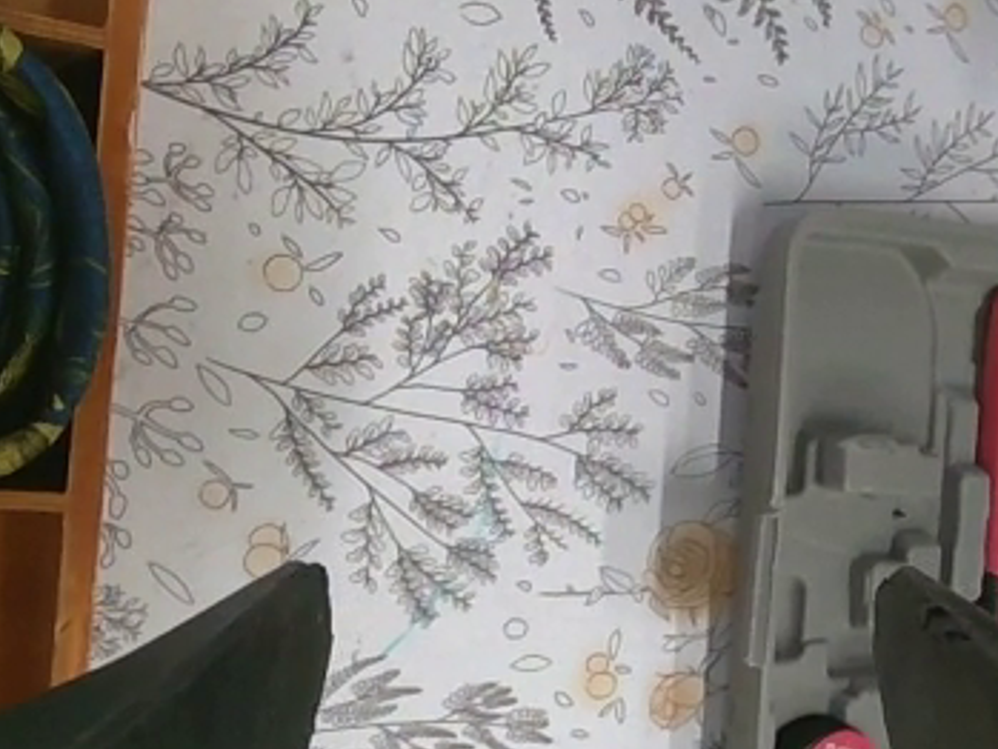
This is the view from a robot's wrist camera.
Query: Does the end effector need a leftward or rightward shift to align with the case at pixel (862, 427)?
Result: Right
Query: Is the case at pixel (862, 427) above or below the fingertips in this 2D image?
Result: Above
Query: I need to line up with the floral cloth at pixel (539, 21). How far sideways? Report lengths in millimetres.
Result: Left 17 mm
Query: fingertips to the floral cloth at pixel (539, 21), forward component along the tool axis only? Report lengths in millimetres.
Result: 183 mm
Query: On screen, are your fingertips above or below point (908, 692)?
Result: Above
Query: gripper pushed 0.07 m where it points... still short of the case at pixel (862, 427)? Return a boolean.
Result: True
